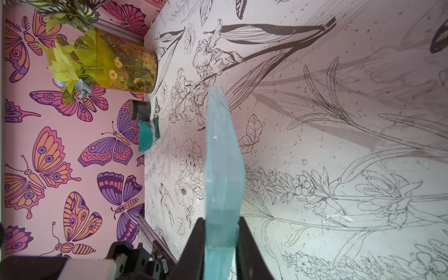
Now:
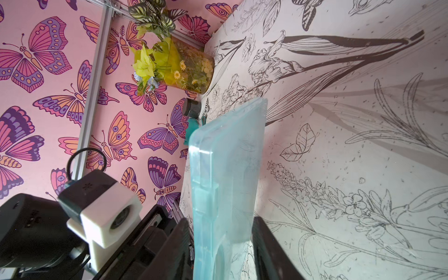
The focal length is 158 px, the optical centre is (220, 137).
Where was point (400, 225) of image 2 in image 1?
[336, 196]
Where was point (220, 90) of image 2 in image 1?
[168, 87]
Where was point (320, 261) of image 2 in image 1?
[281, 243]
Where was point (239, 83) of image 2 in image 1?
[186, 78]
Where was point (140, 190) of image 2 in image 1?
[93, 214]
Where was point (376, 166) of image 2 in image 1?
[313, 146]
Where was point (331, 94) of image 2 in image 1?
[270, 82]
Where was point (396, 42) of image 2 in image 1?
[316, 29]
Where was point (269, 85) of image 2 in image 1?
[214, 77]
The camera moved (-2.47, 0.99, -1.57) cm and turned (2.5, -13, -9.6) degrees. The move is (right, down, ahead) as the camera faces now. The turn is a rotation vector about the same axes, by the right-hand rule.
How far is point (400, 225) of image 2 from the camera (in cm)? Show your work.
In image 1: (336, 196)
Lens distortion: small, but non-square pixels can throw off triangulation
Estimated depth ≈ 14.5 cm
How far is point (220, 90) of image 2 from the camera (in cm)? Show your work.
In image 1: (168, 87)
Lens distortion: small
Without the rotation = (168, 87) rotated by (-2.5, 13, 9.6) degrees = (214, 92)
Parallax in x = 214 - 220 = -6 px, too small to triangulate
Estimated depth ≈ 52.1 cm
